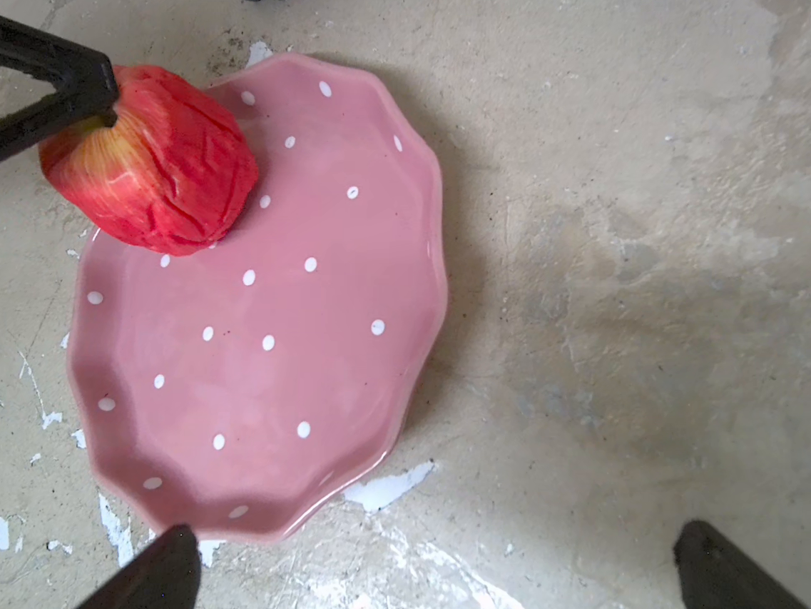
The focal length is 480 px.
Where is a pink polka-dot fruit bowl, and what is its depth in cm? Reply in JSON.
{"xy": [247, 353], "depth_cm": 21.1}
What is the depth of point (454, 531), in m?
0.173
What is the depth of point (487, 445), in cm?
17.5
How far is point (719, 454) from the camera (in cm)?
15.0
